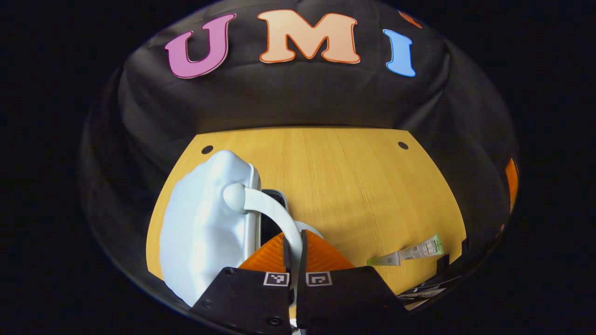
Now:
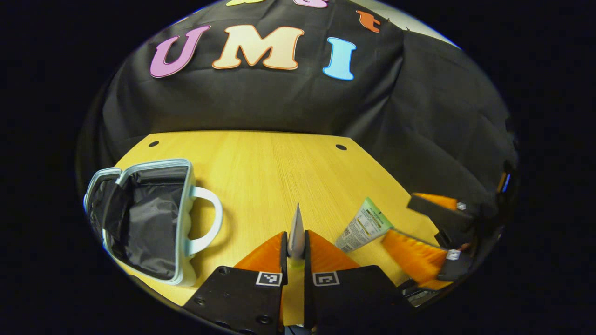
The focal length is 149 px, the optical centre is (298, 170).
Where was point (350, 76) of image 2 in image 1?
[412, 72]
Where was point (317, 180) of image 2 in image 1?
[390, 187]
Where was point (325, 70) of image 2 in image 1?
[388, 65]
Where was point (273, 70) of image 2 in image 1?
[334, 63]
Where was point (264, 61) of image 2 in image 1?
[323, 54]
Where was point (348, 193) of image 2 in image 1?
[412, 199]
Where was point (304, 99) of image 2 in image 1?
[369, 94]
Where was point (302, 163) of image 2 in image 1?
[375, 167]
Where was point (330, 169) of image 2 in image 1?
[398, 173]
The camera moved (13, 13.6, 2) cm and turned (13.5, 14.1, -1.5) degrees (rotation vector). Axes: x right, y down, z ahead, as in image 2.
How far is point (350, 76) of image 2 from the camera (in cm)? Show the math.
In image 1: (412, 72)
Lens distortion: too large to triangulate
Depth: about 51.2 cm
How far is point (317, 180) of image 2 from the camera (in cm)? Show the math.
In image 1: (390, 187)
Lens distortion: too large to triangulate
Depth: about 41.7 cm
